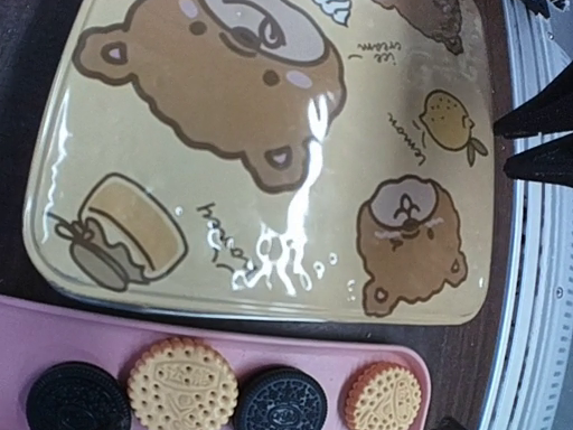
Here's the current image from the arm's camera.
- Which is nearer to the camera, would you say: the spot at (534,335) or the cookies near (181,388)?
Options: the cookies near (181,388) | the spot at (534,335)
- the cookies near (181,388)
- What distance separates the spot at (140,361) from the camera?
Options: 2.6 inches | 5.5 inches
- 5.5 inches
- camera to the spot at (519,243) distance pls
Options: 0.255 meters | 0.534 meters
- 0.255 meters
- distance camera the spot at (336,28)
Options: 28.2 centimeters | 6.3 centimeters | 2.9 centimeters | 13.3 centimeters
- 13.3 centimeters
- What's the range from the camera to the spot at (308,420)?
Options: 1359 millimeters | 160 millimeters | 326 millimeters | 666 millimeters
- 160 millimeters
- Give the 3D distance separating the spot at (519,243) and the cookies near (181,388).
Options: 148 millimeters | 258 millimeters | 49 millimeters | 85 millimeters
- 258 millimeters
